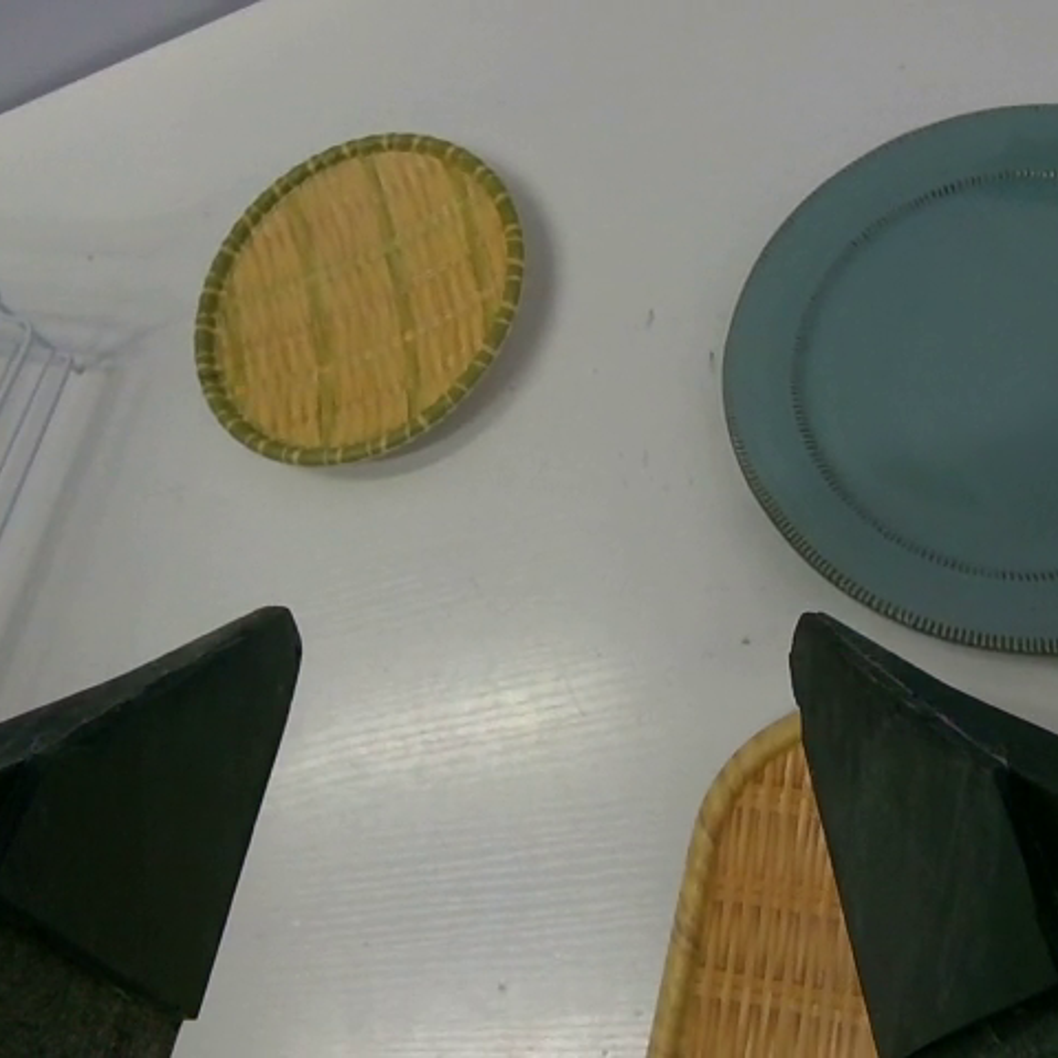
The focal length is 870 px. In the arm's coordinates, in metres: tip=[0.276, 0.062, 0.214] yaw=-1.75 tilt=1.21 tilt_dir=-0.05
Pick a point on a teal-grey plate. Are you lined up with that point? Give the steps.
Teal-grey plate: at (990, 351)
Spot straight below the gripper: (732, 728)
Gap right in the image ≈ 0.108 m
Gap up in the image ≈ 0.138 m
Image right, in the arm's axes = (cos(yaw), sin(yaw)) = (cos(-1.75), sin(-1.75)) = (-0.178, -0.984)
Image up, in the arm's axes = (-sin(yaw), cos(yaw)) = (0.984, -0.178)
Move = gap right × image right + gap up × image up = 0.108 × (-0.178, -0.984) + 0.138 × (0.984, -0.178) = (0.117, -0.131) m
Goal = tip + move = (0.276, 0.062) + (0.117, -0.131) = (0.393, -0.069) m
Distance to move = √(0.117² + (-0.131)²) = 0.176 m
Lined up (within 0.02 m)? 0.176 ≥ 0.02, so no
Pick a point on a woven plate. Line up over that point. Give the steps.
Woven plate: at (360, 296)
Spot straight below the gripper: (732, 728)
Gap right in the image ≈ -0.169 m
Gap up in the image ≈ 0.211 m
Image right, in the arm's axes = (cos(yaw), sin(yaw)) = (cos(-1.75), sin(-1.75)) = (-0.178, -0.984)
Image up, in the arm's axes = (-sin(yaw), cos(yaw)) = (0.984, -0.178)
Move = gap right × image right + gap up × image up = -0.169 × (-0.178, -0.984) + 0.211 × (0.984, -0.178) = (0.238, 0.129) m
Goal = tip + move = (0.276, 0.062) + (0.238, 0.129) = (0.514, 0.191) m
Distance to move = √(0.238² + 0.129²) = 0.271 m
Lined up already (within 0.02 m)? 0.271 ≥ 0.02, so no
